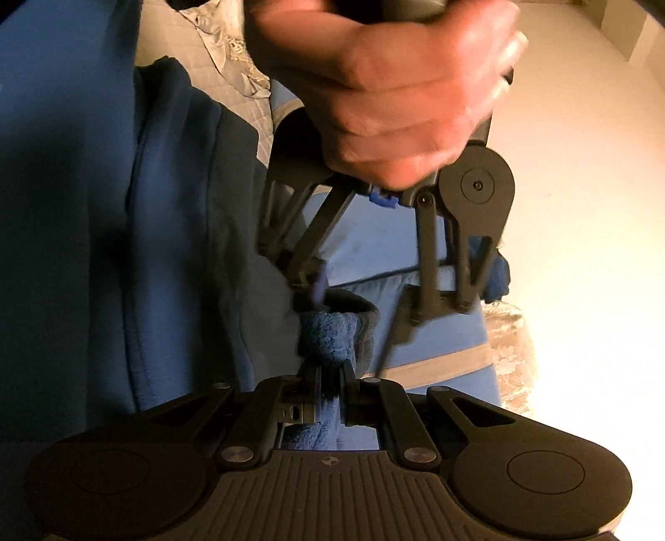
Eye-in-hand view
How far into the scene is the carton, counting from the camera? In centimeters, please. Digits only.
no carton in view

Point to a blue fleece cuff.
[333, 337]

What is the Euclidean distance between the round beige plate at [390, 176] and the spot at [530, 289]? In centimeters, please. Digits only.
not visible

